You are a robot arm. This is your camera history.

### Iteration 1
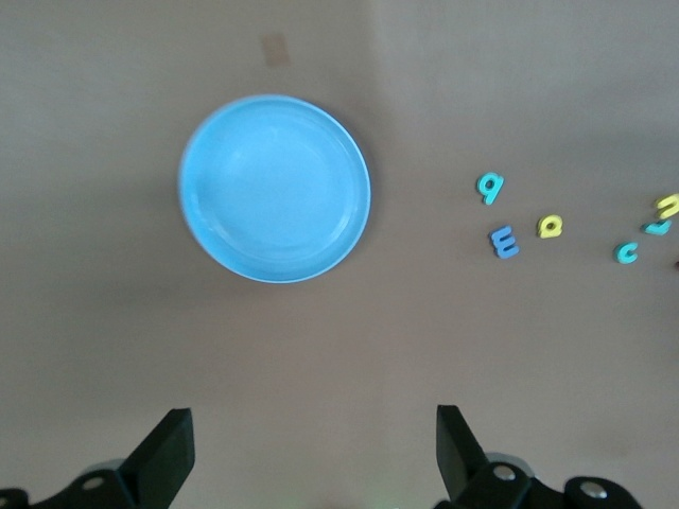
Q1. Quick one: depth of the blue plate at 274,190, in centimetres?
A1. 45.0 centimetres


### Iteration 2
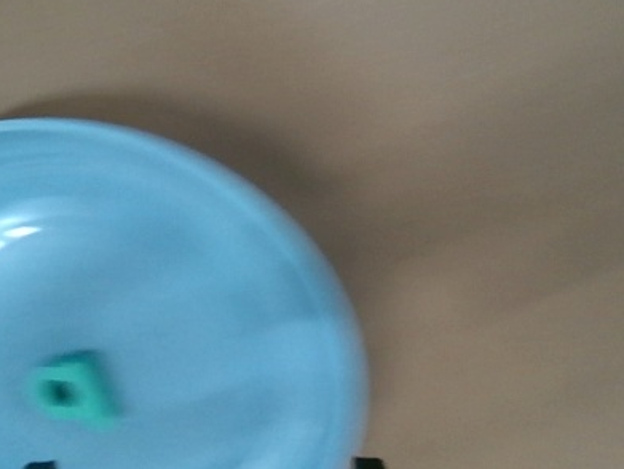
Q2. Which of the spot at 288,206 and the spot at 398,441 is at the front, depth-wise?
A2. the spot at 288,206


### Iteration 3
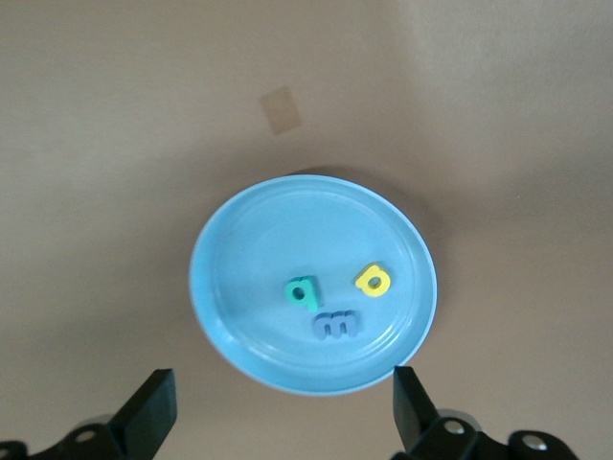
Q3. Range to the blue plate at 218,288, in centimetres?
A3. 31.8 centimetres

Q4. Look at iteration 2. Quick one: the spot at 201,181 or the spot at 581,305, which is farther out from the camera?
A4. the spot at 581,305

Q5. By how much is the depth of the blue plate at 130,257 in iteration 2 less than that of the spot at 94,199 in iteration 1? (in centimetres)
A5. 23.9 centimetres

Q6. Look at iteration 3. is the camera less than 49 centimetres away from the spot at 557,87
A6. yes

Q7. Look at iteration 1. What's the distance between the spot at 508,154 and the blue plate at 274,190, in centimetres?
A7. 26.1 centimetres

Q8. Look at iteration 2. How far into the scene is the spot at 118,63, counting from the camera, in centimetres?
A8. 19.4 centimetres

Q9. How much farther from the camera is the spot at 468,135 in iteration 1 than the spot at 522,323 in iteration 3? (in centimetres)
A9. 13.1 centimetres

